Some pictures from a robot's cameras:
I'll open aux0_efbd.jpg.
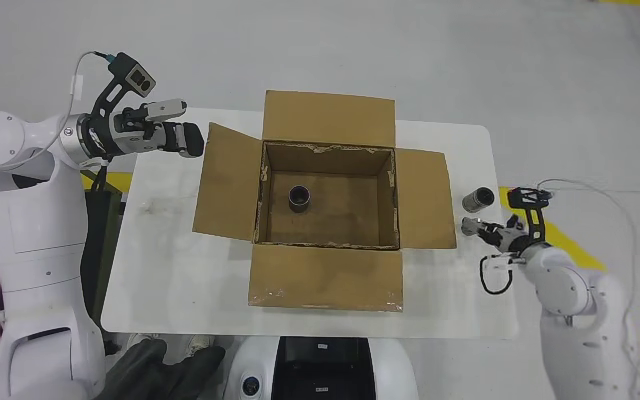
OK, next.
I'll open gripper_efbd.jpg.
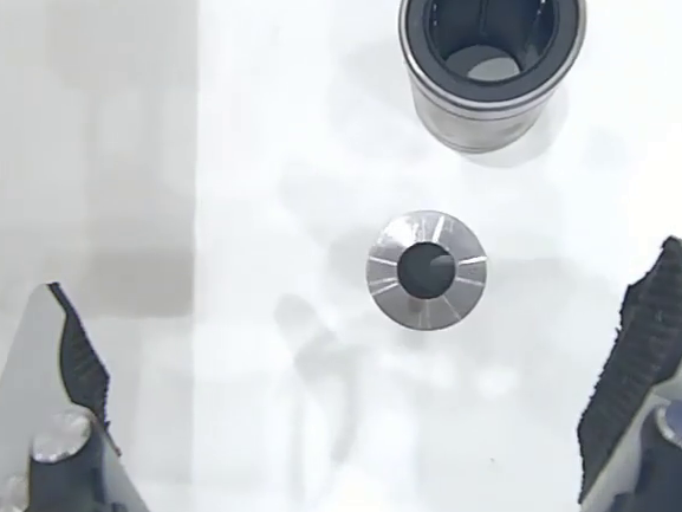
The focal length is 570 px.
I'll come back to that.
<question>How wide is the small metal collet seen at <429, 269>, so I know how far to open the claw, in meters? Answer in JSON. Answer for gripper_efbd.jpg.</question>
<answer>{"result_m": 0.037}</answer>
